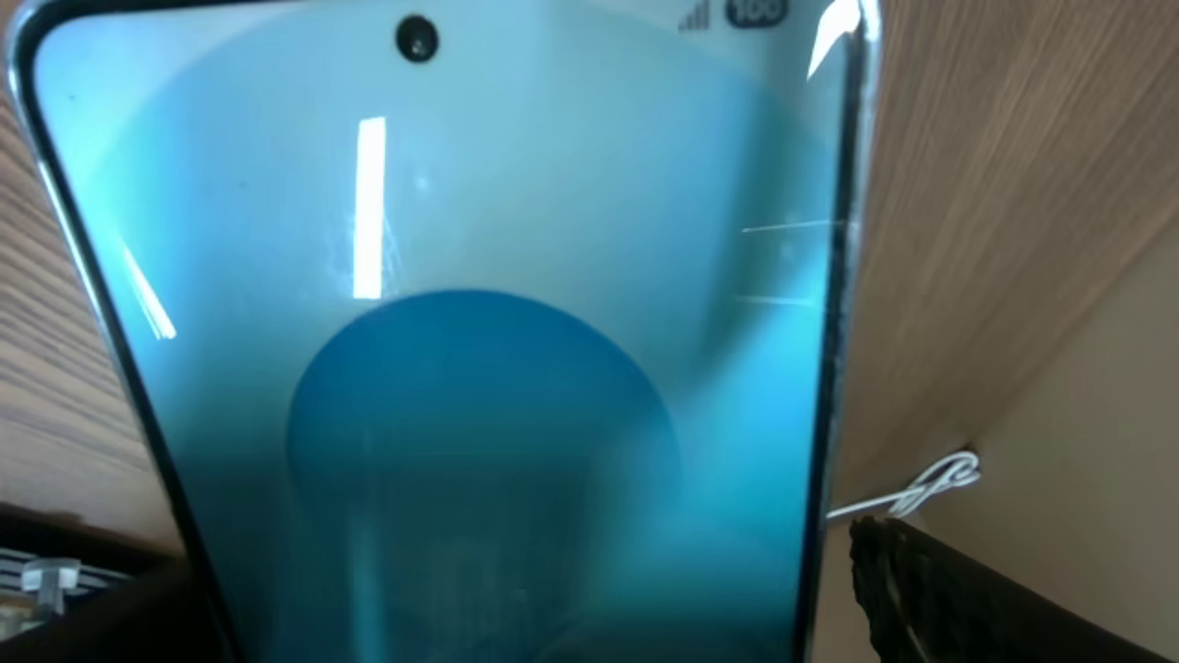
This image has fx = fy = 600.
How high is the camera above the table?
18.6 centimeters.
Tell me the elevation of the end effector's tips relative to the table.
15.9 centimeters.
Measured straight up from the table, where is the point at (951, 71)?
0.0 centimeters.
